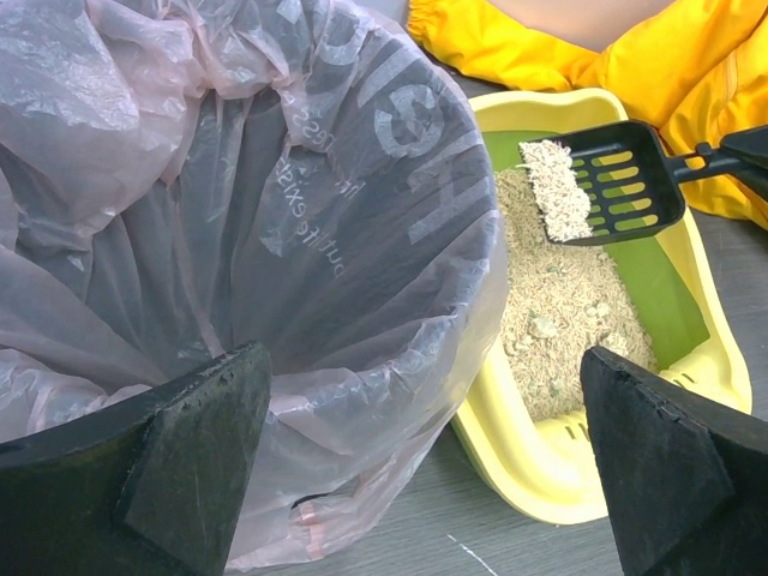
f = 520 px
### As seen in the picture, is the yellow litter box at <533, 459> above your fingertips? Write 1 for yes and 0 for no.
0

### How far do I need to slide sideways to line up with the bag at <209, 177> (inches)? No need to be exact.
5 inches to the left

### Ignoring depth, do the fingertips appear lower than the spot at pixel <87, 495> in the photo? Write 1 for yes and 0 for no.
0

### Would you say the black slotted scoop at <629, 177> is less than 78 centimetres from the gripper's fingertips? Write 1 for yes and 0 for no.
1

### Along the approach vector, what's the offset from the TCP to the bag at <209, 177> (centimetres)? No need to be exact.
16 centimetres

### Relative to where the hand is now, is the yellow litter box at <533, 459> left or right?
right

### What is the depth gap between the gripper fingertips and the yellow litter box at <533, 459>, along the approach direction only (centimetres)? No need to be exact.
5 centimetres

